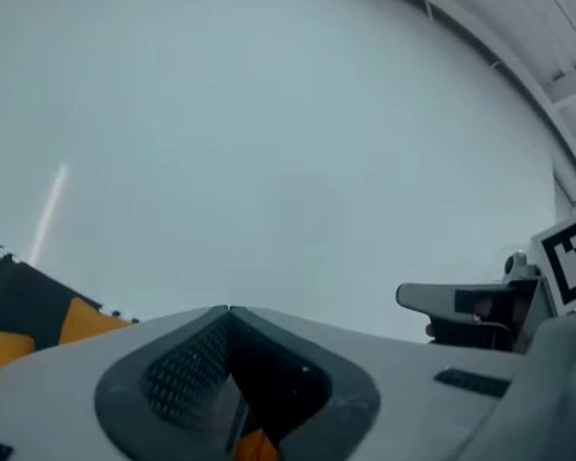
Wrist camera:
As for point x=274, y=304 and point x=350, y=357, the farther away is point x=274, y=304.
The estimated distance from point x=259, y=302 to point x=186, y=353 is 487 millimeters.
In the comparison between point x=186, y=353 and point x=78, y=366, the closer to the camera is point x=78, y=366.
Given point x=106, y=365 and point x=259, y=302, the farther one from the lens is point x=259, y=302.
The Euclidean distance from point x=78, y=366 to point x=274, y=304 measures 526 millimeters.
Point x=106, y=365 and point x=350, y=357 sit about 75 millimeters from each other.
